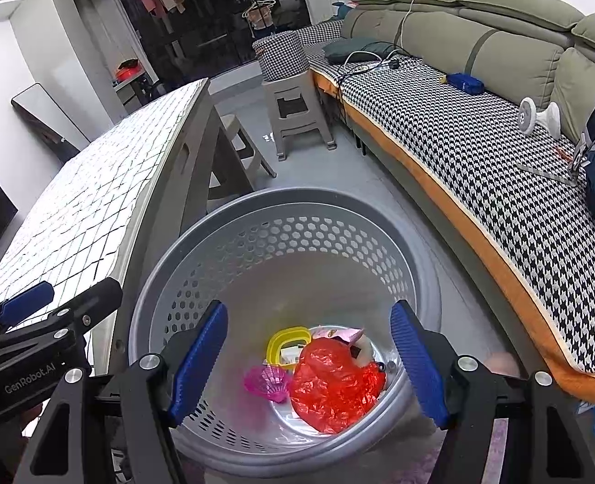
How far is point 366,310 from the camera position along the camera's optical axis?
329mm

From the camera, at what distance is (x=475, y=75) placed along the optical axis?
868 millimetres

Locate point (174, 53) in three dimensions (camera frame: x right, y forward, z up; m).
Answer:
(-1.622, 2.797, 2.413)

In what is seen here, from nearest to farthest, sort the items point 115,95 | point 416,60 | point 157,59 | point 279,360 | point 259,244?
point 259,244 < point 279,360 < point 416,60 < point 115,95 < point 157,59

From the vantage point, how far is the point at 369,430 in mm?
123

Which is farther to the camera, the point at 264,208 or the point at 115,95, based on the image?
the point at 115,95

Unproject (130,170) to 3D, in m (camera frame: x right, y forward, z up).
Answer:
(-0.300, 0.432, 0.127)

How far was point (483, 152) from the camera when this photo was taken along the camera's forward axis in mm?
607

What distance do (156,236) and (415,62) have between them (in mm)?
1534

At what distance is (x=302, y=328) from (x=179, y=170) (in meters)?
0.344

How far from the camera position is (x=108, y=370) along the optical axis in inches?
7.03

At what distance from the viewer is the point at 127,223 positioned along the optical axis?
0.952ft

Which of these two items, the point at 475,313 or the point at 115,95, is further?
the point at 115,95

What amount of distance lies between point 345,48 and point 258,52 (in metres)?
0.513

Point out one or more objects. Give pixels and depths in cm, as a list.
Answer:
- grey basket (197, 257): 29.8 cm
- red plastic bag (335, 386): 29.3 cm

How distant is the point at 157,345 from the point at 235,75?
3.819m

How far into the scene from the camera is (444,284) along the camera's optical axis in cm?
85.2

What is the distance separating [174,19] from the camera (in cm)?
246.0
